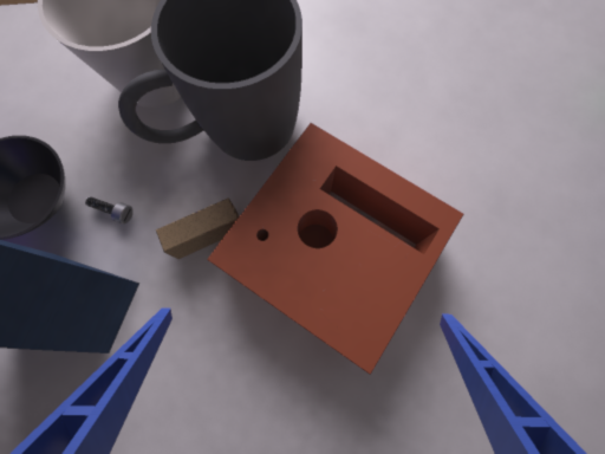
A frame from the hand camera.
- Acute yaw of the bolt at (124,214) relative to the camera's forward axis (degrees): 69
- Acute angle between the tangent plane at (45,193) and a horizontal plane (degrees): 0
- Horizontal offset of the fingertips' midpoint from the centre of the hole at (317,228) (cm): 5.5
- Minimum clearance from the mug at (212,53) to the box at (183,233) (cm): 3.8
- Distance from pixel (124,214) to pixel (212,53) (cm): 13.7
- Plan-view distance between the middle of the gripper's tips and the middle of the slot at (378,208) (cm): 8.3
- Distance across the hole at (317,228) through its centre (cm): 2.6
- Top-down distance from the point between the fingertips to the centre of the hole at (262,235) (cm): 5.7
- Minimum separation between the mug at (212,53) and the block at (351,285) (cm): 1.5
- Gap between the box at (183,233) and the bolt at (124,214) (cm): 3.6
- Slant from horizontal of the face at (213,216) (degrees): 0
